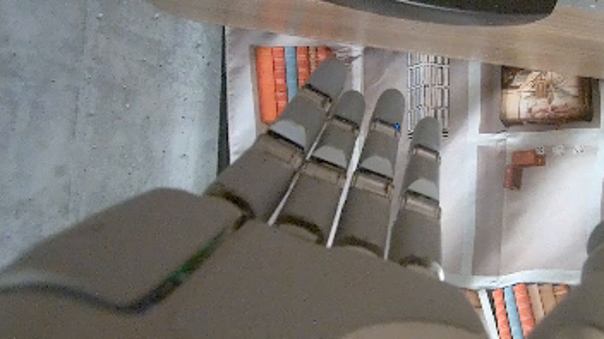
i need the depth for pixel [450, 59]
Pixel [450, 59] sits about 53.7 centimetres away.
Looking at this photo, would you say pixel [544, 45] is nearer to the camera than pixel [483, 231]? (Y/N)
Y
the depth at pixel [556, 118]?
It's about 48.5 centimetres away.
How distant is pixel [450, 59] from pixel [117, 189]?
Straight line: 48.2 centimetres.
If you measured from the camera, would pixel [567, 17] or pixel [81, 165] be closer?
Pixel [567, 17] is nearer.
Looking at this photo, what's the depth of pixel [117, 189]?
Estimated at 57.4 centimetres.
